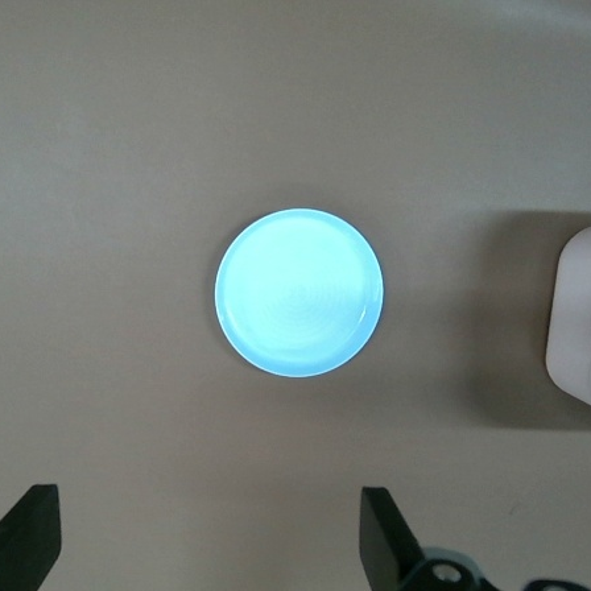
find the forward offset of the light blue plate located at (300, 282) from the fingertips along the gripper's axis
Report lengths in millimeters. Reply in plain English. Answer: In the pointing direction, the distance still to close between the jaws and the light blue plate located at (300, 282) is 419 millimeters.
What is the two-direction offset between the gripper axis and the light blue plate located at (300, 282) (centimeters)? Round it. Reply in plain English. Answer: In the tool frame, pointing the fingers straight at the light blue plate located at (300, 282) calls for a shift of 8 centimeters right and 7 centimeters up.
